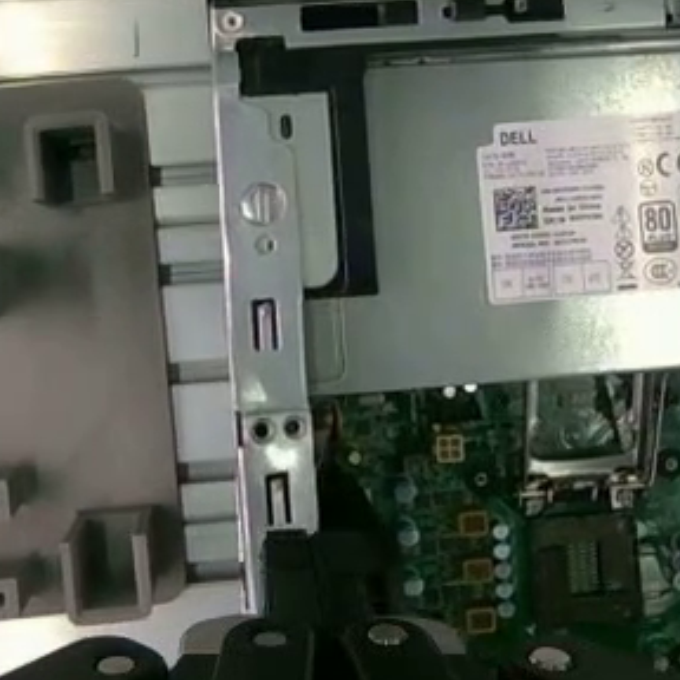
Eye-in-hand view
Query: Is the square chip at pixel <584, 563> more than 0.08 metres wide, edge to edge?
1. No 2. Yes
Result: 1. No
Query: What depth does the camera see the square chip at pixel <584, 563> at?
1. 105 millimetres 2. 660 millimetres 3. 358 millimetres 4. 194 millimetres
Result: 3. 358 millimetres
